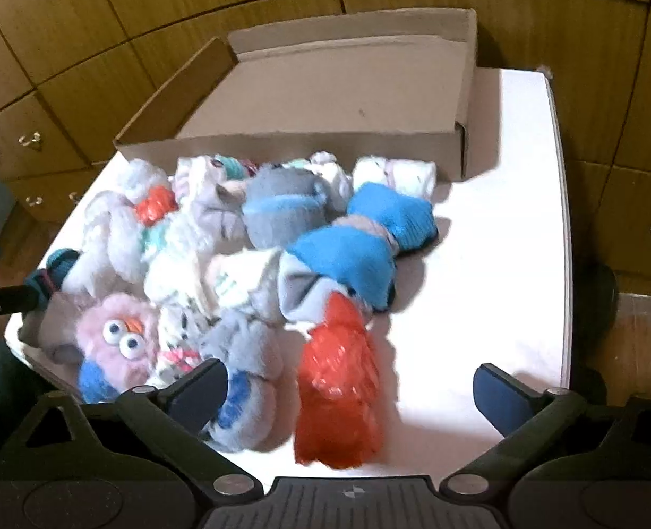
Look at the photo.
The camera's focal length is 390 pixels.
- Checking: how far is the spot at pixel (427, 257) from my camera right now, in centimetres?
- It's roughly 21.7 cm from the lens.
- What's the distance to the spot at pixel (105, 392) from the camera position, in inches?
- Somewhere near 7.6 in.
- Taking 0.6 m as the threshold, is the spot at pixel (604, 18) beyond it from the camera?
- nope
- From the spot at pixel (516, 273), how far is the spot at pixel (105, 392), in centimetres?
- The distance is about 23.7 cm.
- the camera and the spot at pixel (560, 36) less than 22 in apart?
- yep
